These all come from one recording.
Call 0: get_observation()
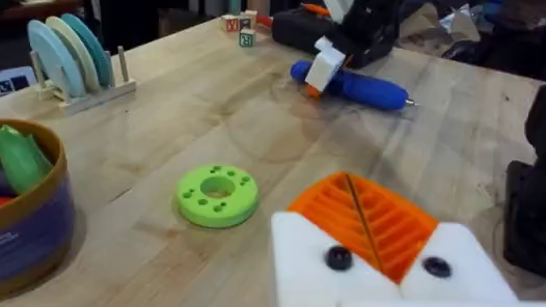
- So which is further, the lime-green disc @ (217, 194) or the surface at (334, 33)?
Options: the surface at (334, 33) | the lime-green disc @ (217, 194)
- the surface at (334, 33)
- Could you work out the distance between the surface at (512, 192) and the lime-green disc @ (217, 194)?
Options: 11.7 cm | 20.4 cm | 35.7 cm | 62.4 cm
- 35.7 cm
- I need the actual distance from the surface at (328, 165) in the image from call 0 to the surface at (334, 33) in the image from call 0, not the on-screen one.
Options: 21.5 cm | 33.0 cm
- 21.5 cm
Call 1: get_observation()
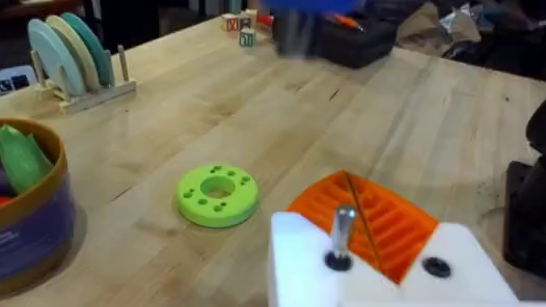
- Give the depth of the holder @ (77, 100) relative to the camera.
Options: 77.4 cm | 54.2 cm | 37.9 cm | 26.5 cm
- 54.2 cm
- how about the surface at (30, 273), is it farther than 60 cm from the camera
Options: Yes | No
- No
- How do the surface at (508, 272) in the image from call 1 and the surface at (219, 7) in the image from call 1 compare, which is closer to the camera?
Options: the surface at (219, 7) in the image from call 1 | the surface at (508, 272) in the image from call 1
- the surface at (508, 272) in the image from call 1
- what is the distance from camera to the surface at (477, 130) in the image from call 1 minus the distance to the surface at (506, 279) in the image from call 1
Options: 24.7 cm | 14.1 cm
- 24.7 cm
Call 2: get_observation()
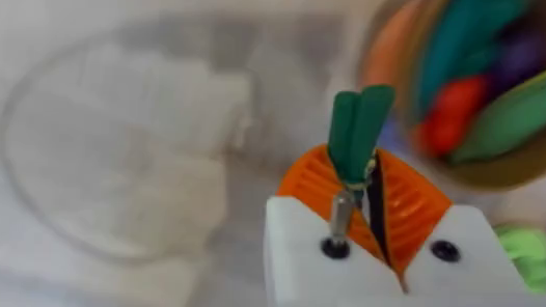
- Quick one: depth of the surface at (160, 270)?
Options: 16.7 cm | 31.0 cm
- 31.0 cm
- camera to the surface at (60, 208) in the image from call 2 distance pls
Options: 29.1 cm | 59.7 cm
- 29.1 cm
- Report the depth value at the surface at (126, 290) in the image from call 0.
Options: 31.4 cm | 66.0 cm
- 31.4 cm
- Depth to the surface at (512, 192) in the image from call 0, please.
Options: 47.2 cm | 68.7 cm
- 47.2 cm
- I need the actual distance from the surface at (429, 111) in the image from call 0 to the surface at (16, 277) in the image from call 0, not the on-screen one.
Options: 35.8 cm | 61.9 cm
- 61.9 cm
